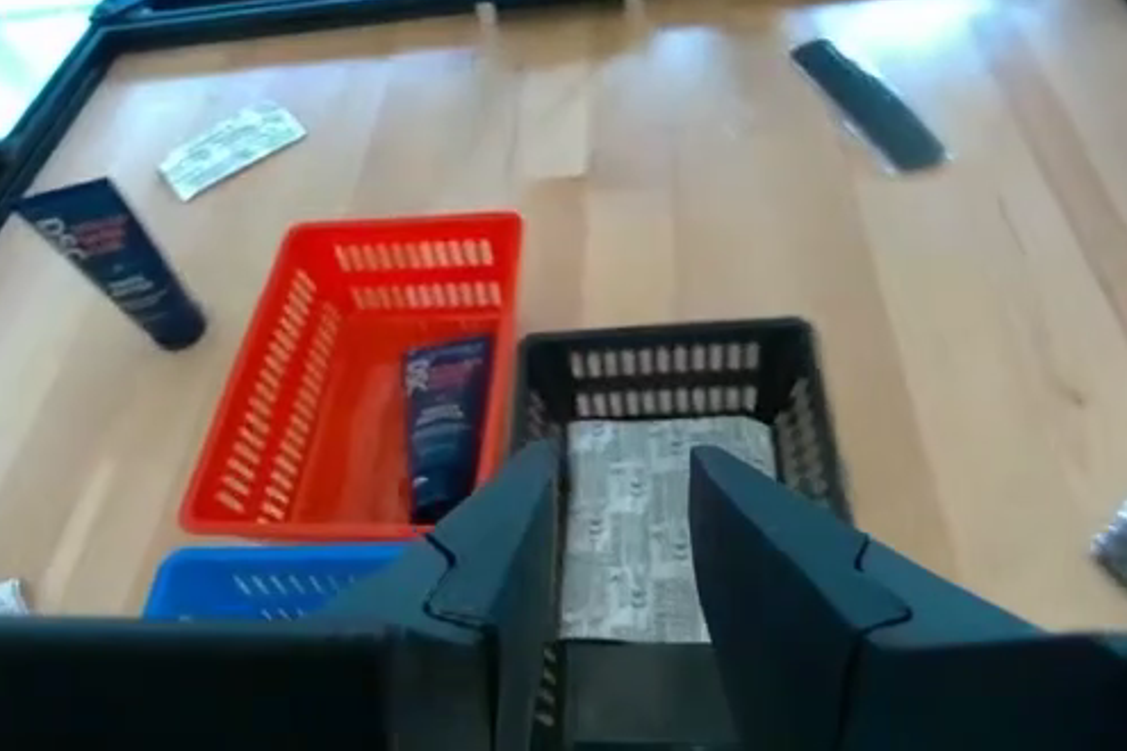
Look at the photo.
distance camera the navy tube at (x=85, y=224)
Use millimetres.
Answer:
329 millimetres
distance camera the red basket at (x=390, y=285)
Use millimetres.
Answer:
365 millimetres
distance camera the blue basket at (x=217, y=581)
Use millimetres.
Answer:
260 millimetres
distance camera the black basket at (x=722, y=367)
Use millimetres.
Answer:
297 millimetres
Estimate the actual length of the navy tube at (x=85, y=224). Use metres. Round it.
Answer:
0.10 metres
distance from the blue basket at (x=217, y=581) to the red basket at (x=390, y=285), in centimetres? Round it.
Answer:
16 centimetres
